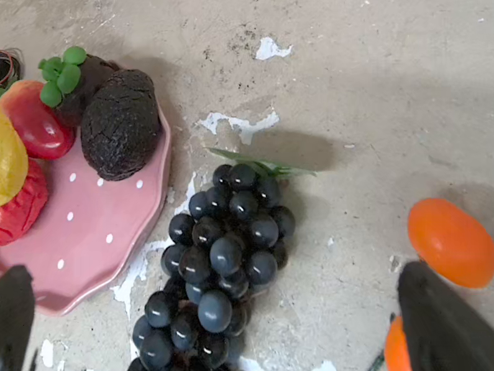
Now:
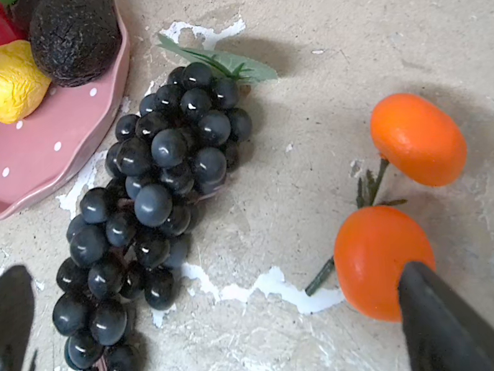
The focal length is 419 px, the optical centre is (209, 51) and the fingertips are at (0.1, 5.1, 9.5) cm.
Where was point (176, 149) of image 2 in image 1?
[233, 257]
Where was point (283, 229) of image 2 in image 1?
[331, 323]
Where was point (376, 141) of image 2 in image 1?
[413, 243]
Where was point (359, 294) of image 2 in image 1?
out of view
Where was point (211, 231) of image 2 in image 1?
[263, 324]
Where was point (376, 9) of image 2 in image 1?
[401, 104]
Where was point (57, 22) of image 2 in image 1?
[105, 123]
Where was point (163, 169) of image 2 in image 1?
[221, 276]
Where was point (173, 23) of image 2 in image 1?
[209, 114]
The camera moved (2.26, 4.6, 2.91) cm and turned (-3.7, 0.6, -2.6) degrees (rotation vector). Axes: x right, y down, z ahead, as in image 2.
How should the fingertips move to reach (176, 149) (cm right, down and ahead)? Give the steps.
Same point in image 1: (233, 257)
Lens distortion: small, but non-square pixels can throw off triangulation
Estimated depth ~ 20.6 cm
Right of the camera ~ -1.6 cm
Down from the camera ~ 4.5 cm
From the fingertips = (right, down, depth) - fingertips = (-1.6, 4.5, 20.6) - (0.1, 5.1, 9.5) = (-1.7, -0.6, 11.1) cm
If I closed now, would that point be between the fingertips? no
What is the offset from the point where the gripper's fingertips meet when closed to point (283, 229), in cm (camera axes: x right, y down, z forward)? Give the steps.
Same point in image 1: (331, 323)
Lens distortion: small, but non-square pixels can throw off triangulation
Estimated depth ~ 22.6 cm
Right of the camera ~ 4.0 cm
Down from the camera ~ 8.9 cm
From the fingertips = (right, down, depth) - fingertips = (4.0, 8.9, 22.6) - (0.1, 5.1, 9.5) = (3.9, 3.8, 13.1) cm
If I closed now, would that point be between the fingertips? no
